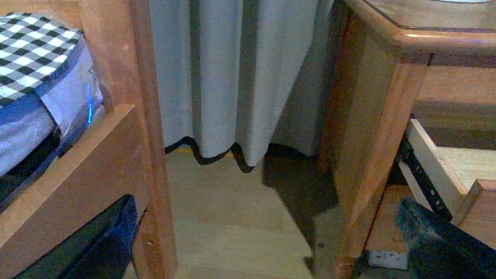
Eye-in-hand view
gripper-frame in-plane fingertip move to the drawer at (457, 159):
Right by 11 inches, down by 7 inches
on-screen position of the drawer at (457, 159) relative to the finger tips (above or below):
Above
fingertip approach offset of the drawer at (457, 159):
11 inches
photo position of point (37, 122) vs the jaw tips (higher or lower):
Higher
